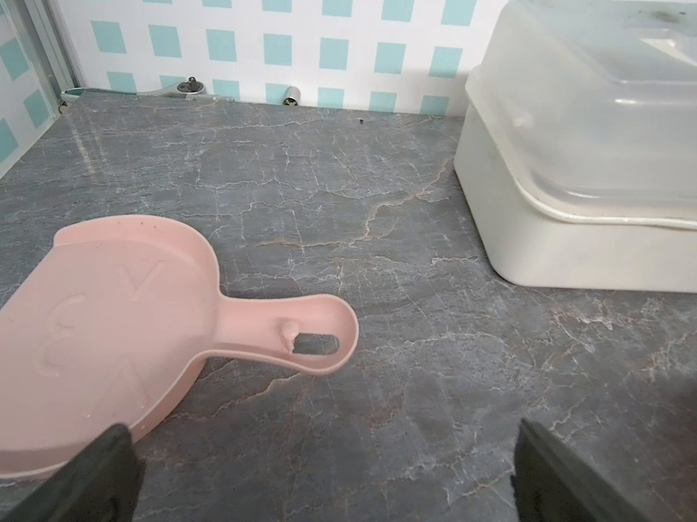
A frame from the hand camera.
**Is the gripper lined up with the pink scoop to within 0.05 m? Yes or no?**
No

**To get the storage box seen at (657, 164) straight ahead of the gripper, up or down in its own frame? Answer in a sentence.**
In the tool frame, the vertical direction toward the storage box seen at (657, 164) is up.

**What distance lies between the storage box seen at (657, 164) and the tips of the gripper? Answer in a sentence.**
Measured at the fingertips, my distance to the storage box is 0.207 m.

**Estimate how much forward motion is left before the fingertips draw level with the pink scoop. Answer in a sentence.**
Along the gripper's pointing direction, the pink scoop lies ahead of the fingertips by 0.094 m.

